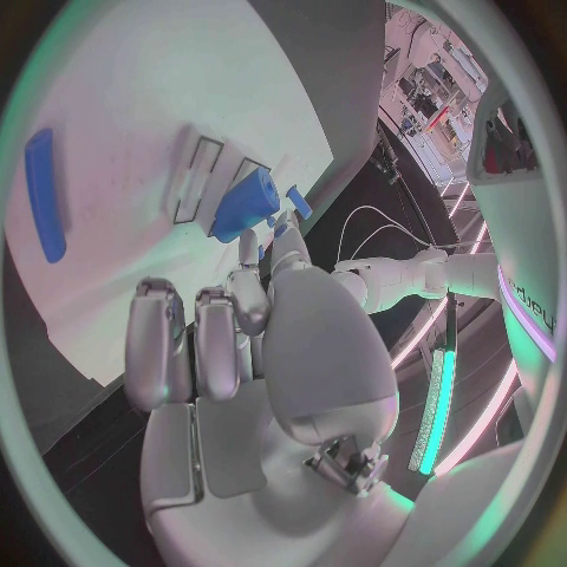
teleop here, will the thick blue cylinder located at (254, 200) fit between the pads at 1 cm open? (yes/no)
no
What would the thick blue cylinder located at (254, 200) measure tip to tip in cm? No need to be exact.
6 cm
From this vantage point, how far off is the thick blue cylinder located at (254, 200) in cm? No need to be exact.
11 cm
